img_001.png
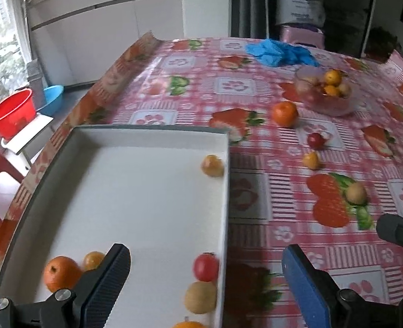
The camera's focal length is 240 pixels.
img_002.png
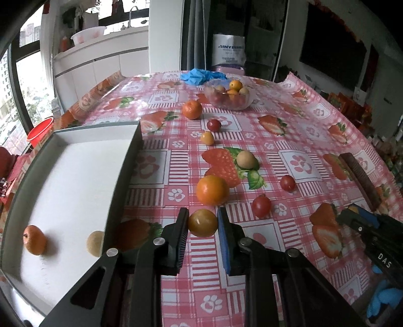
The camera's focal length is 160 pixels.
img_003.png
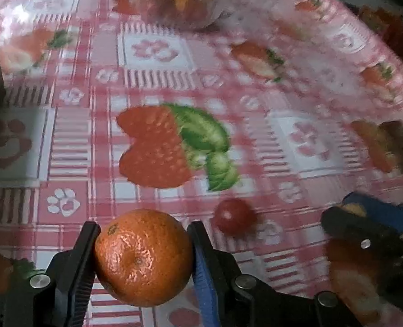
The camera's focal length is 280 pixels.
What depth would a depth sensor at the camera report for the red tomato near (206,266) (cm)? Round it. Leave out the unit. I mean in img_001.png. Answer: 18
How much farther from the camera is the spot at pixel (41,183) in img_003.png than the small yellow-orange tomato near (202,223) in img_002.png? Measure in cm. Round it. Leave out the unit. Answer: 4
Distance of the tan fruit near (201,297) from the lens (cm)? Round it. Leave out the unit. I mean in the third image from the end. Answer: 16
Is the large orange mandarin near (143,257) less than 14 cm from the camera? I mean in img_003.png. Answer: yes
